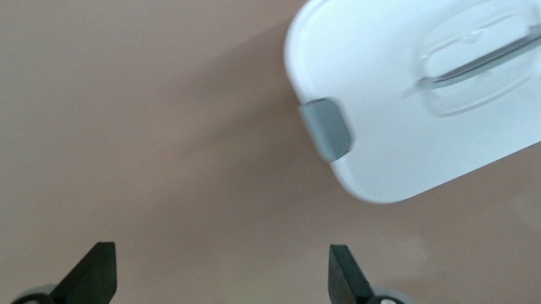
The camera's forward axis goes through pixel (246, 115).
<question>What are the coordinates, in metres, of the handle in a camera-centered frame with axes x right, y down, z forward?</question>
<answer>(0.264, -0.067, 0.335)</answer>
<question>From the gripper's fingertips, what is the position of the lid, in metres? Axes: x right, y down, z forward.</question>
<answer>(0.168, -0.116, 0.173)</answer>
